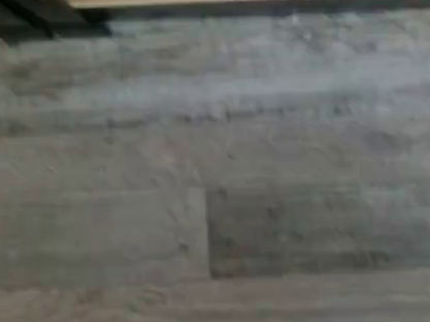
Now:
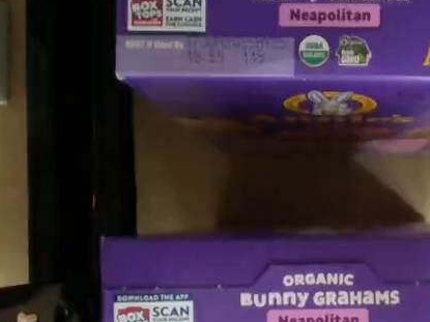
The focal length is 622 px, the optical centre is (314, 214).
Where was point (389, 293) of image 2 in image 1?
out of view
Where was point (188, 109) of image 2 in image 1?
out of view
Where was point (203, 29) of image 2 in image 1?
out of view
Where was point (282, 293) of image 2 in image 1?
out of view
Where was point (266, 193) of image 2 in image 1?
out of view
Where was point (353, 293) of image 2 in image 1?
out of view
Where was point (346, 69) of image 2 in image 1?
out of view
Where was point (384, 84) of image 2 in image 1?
out of view
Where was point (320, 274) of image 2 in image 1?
out of view
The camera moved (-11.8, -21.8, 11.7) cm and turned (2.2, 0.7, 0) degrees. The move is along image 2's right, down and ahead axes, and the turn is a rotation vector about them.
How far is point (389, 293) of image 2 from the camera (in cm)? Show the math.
Same point in image 1: out of view, so can't triangulate
Estimated depth ≈ 19.2 cm
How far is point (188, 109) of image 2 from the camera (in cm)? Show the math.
Same point in image 1: out of view, so can't triangulate
Estimated depth ≈ 24.6 cm
